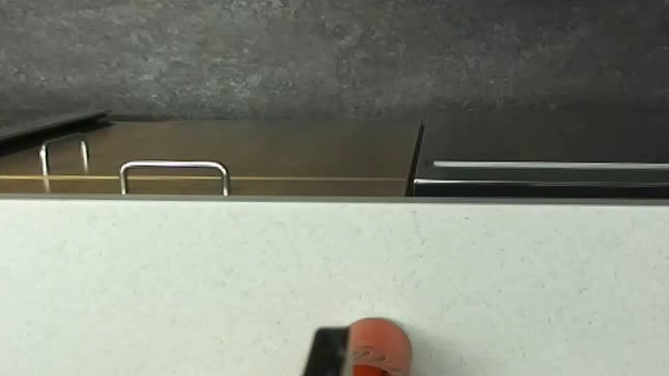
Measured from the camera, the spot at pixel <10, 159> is 102 centimetres away.
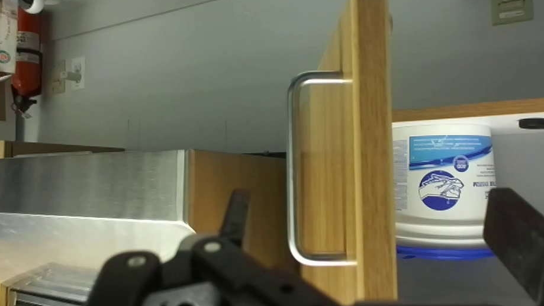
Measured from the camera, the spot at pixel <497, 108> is 53 centimetres away.
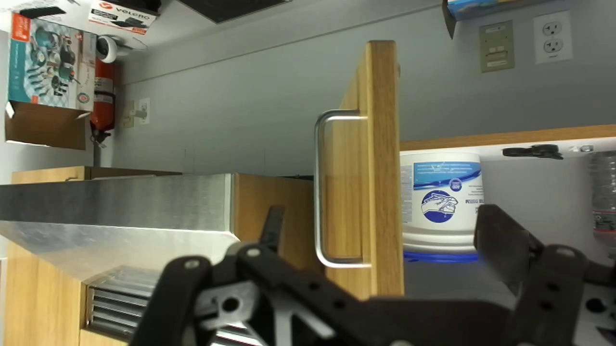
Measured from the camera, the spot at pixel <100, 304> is 102 centimetres away.
